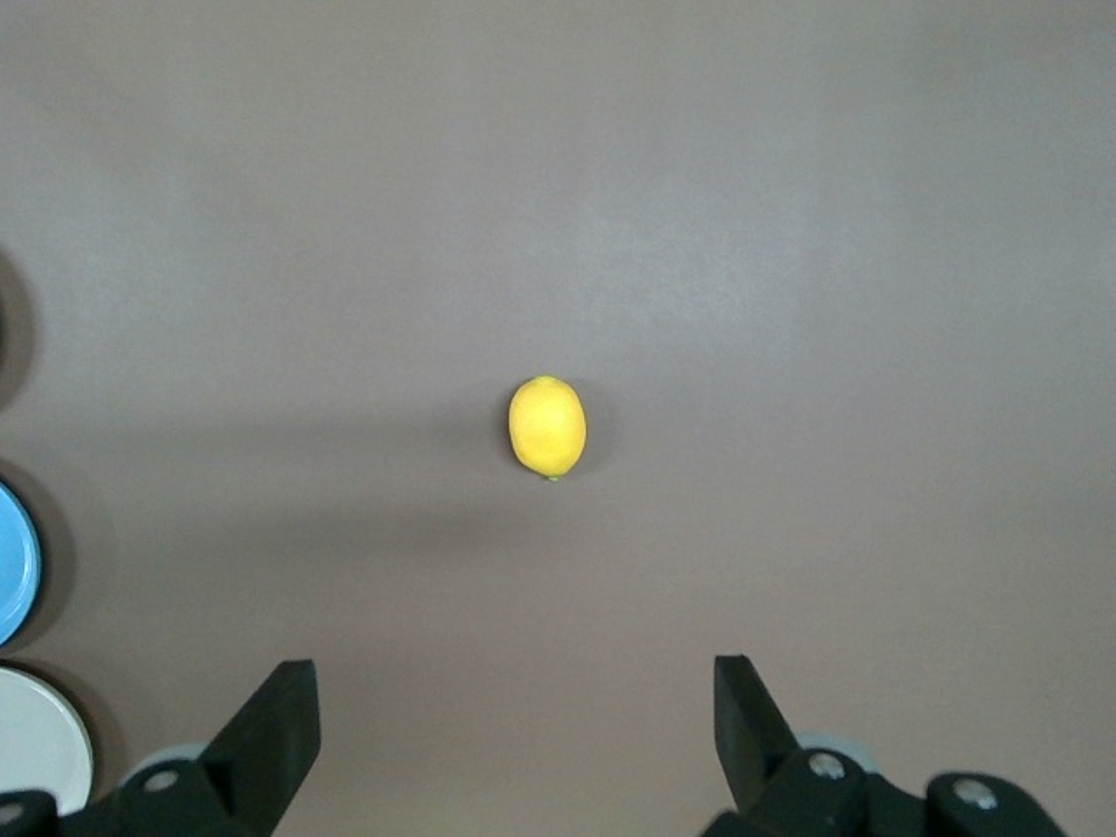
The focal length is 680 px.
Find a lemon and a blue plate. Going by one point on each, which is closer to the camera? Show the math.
Lemon: at (544, 417), depth ≈ 53.3 cm
Blue plate: at (21, 562), depth ≈ 60.1 cm
Comparison: 53.3 < 60.1
Answer: lemon
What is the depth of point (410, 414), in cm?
60.6
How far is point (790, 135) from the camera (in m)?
0.576
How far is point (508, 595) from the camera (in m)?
0.629
